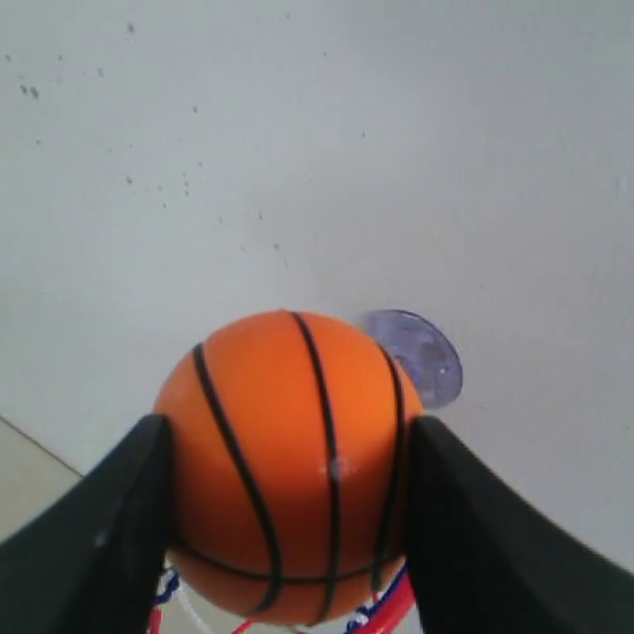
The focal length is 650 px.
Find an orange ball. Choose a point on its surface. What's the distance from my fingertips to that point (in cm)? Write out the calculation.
Where the fingertips would meet: at (290, 463), depth ≈ 12.0 cm
Orange ball: at (289, 410), depth ≈ 10.2 cm
Ahead = object depth - fingertip depth = 10.2 - 12.0 = -1.8 cm
Right of the fingertips ≈ 0.0 cm
Down from the fingertips ≈ -1.3 cm
Distance = √(ahead² + right² + down²) = √((-1.8)² + 0.0² + (-1.3)²) = 2.2 cm
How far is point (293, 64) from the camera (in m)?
0.209
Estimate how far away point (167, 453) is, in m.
0.107
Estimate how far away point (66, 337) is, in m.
0.427
